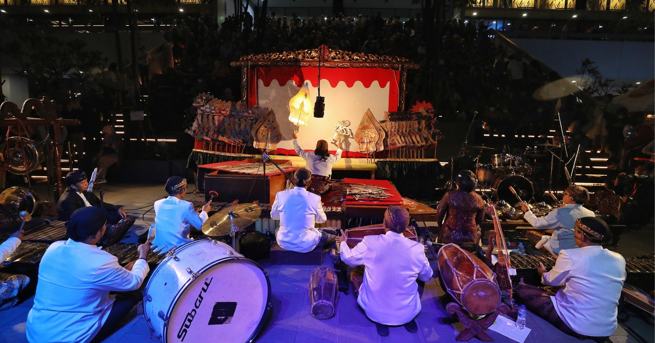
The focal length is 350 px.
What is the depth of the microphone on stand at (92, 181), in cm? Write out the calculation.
Opposite edges: (96, 167), (89, 192)
Real size: about 38.6 cm
Size in the image = sqrt((96 - 89)^2 + (192 - 167)^2) = 26 px
Distance from the camera = focal length * real size / size in the image = 350 * 38.6 / 26 = 519.6 cm
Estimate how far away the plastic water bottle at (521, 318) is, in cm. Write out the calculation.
Opposite edges: (523, 304), (519, 329)
Real size: about 26.4 cm
Size in the image = sqrt((523 - 519)^2 + (329 - 304)^2) = 25 px
Distance from the camera = focal length * real size / size in the image = 350 * 26.4 / 25 = 369.6 cm
